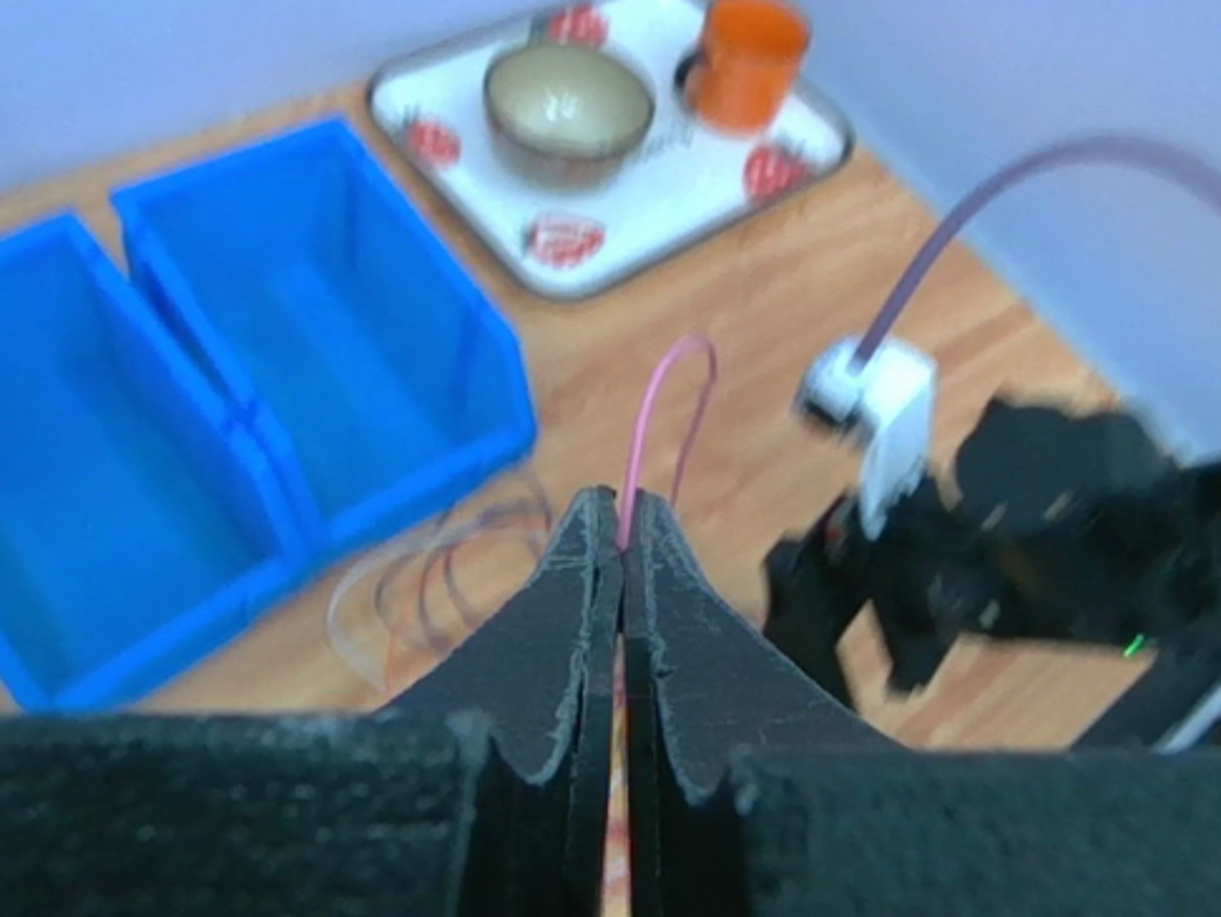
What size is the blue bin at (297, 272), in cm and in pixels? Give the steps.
Real span ~ 25.1 cm
Edge pixels: (223, 157), (454, 501)
Span in the image = sqrt((454 - 223)**2 + (501 - 157)**2) = 414 px
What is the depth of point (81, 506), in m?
0.627
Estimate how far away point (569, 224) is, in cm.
82.3
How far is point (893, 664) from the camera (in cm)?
48.0
